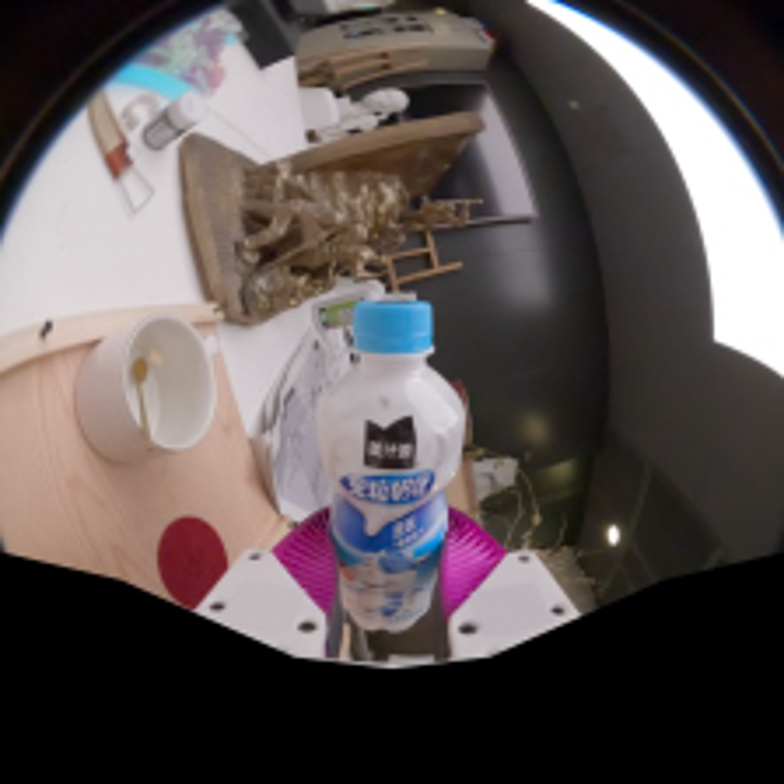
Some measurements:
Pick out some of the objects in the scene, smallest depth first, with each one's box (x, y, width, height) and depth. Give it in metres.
1. red round coaster: [158, 518, 70, 91]; 0.186 m
2. bronze sculpture: [182, 112, 301, 214]; 0.309 m

